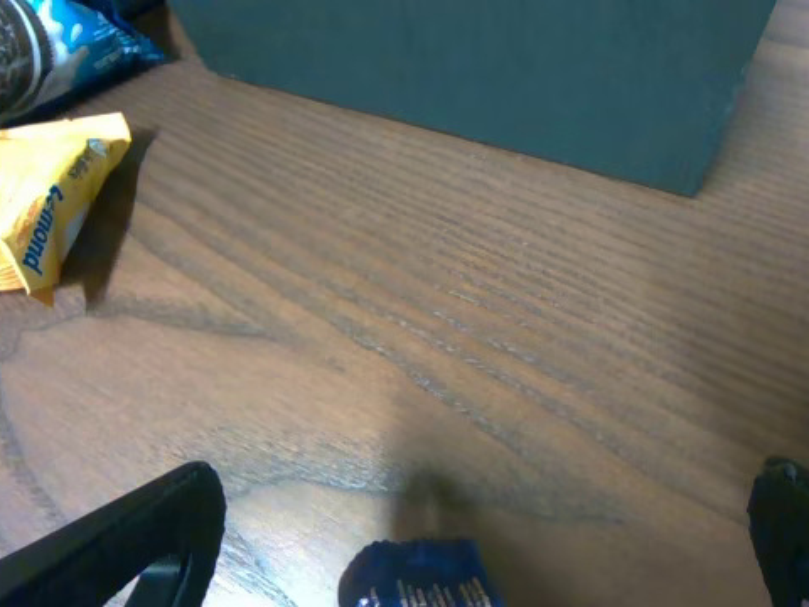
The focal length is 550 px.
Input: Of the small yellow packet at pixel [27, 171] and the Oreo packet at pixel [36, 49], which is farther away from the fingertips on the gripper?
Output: Oreo packet
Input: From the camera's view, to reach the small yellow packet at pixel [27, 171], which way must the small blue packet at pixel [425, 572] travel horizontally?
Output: left
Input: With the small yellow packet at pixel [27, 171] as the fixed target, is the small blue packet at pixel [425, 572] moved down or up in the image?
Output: up
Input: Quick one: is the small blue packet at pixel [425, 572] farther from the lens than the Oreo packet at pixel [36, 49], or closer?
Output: closer
